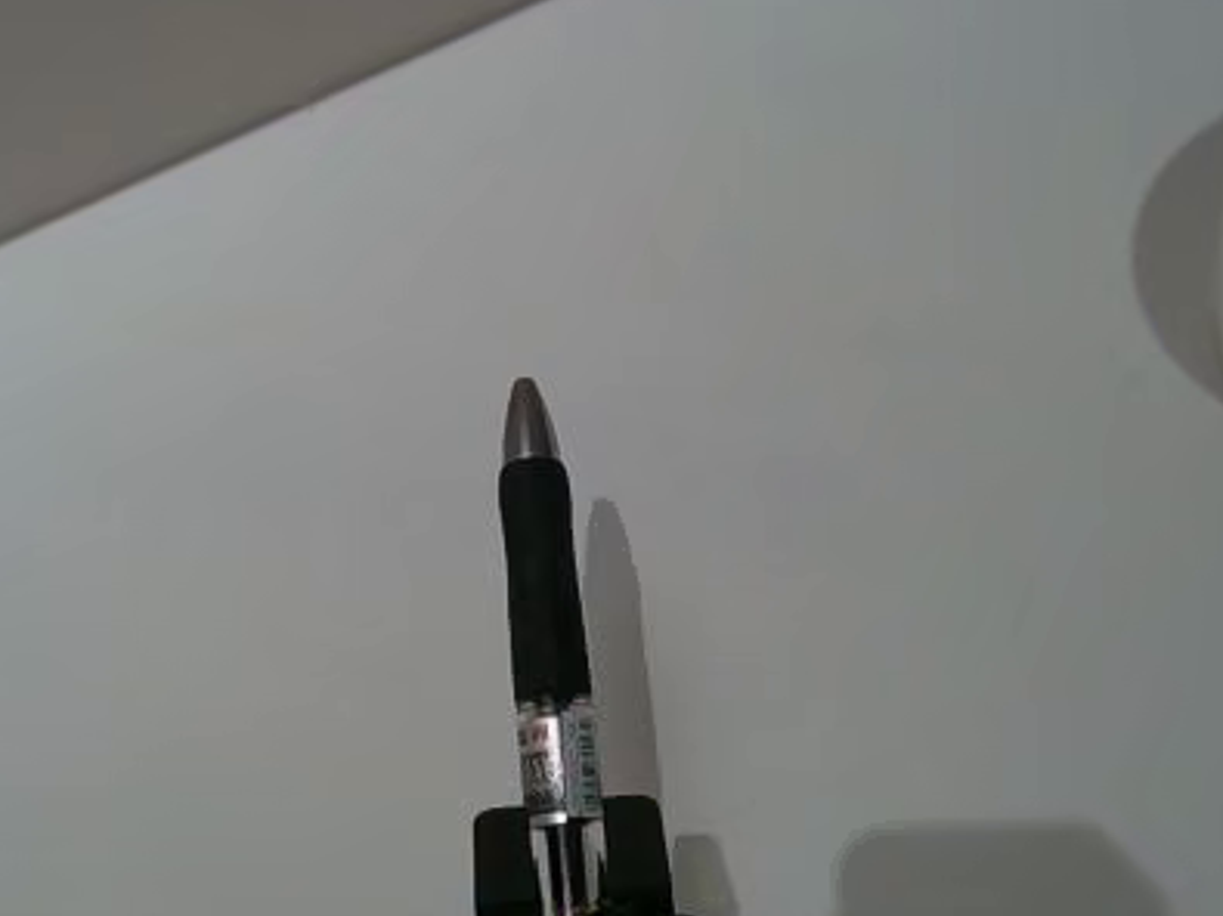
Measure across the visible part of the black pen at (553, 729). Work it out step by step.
Actual span ≈ 1.1 cm
Opposite edges: (517, 732), (594, 726)
Apparent span = √((594 − 517)² + (732 − 726)²) = 77 px
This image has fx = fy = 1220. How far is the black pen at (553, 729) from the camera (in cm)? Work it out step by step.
Distance = focal length × actual span ÷ apparent span = 1220 × 1.1 ÷ 77 = 17.4 cm
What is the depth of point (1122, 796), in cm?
20.6
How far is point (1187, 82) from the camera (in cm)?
26.9
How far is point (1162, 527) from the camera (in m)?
0.225
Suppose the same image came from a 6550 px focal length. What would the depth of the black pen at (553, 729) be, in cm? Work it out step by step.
Distance = focal length × actual span ÷ apparent span = 6550 × 1.1 ÷ 77 = 93.6 cm
